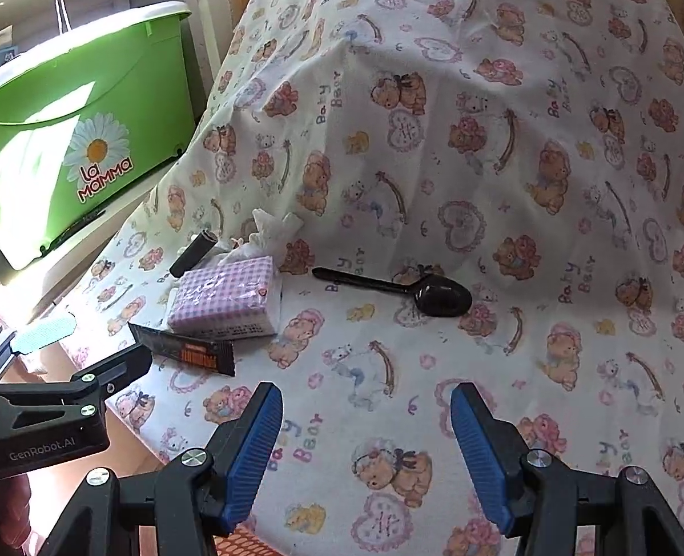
<question>The black plastic spoon seen at x=397, y=291: how much farther than pixel x=494, y=442? [m] Reply in plain English.</question>
<answer>Looks like 0.160 metres.</answer>
<question>How far back from the lens is pixel x=175, y=120? [m] Reply in plain English.</question>
<answer>The depth is 0.508 metres.</answer>
<question>Which object lies further away from the lens, pixel x=463, y=285 or pixel x=302, y=415? Reply in plain English.</question>
<answer>Pixel x=463, y=285 sits farther back.</answer>
